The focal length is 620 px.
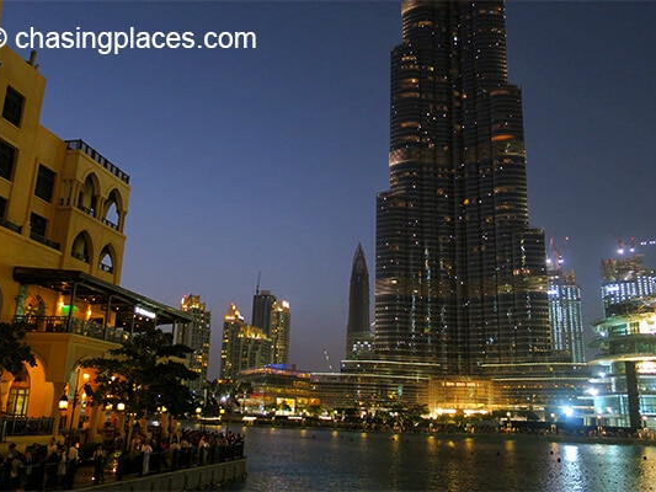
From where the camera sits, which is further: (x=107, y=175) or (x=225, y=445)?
(x=107, y=175)

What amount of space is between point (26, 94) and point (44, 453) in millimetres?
22486

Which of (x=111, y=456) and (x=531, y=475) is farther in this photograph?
(x=531, y=475)

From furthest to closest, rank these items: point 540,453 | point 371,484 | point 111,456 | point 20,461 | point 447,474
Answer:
point 540,453 → point 447,474 → point 371,484 → point 111,456 → point 20,461

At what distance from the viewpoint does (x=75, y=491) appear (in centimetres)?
2273

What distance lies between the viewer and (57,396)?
3236 cm

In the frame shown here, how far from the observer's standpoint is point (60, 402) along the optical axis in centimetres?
3158

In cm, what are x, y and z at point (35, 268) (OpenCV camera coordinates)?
(-1618, 126, 3392)

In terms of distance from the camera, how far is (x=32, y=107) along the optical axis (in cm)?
3754

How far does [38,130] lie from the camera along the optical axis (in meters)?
38.6

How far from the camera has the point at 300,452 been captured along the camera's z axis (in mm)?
66203

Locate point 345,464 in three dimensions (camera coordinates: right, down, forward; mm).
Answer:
(1484, 18936, 53793)

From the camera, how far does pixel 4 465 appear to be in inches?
850

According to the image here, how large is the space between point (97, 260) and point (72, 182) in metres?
5.99

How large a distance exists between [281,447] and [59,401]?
45.0 metres

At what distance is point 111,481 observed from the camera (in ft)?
83.4

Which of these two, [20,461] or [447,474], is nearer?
[20,461]

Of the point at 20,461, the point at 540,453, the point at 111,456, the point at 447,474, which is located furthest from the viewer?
the point at 540,453

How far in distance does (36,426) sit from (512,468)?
41273 mm

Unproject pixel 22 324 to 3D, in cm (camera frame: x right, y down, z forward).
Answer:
(-1435, 367, 2885)

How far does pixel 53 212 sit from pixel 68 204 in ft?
3.41

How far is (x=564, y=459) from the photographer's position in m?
68.2

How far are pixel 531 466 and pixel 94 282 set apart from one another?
142 feet
